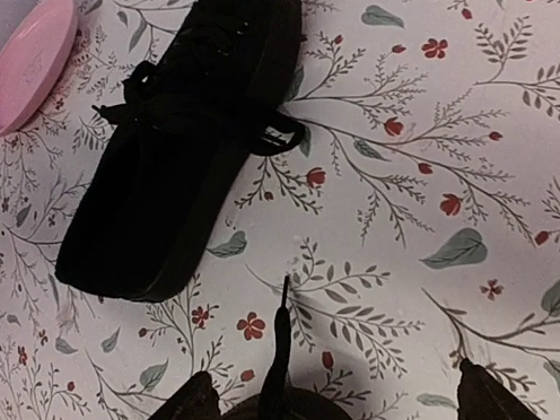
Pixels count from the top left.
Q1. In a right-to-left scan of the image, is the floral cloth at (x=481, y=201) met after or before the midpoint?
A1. before

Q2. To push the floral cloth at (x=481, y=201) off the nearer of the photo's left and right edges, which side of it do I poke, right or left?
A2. left

